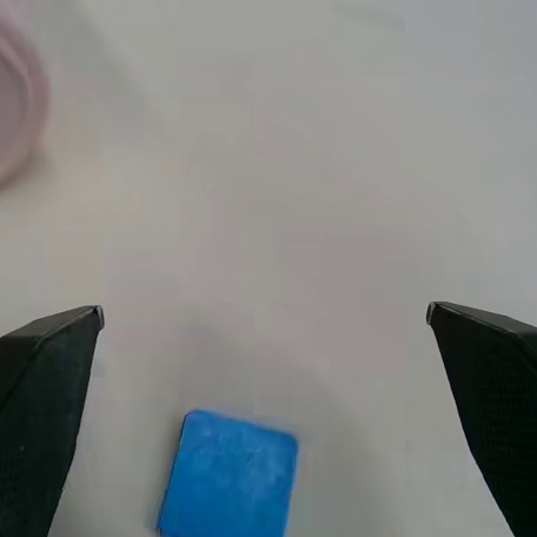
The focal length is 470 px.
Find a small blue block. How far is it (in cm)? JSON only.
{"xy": [227, 483], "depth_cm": 10.9}
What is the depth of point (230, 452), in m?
0.112
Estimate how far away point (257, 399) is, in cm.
12.7
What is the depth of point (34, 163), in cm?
14.2
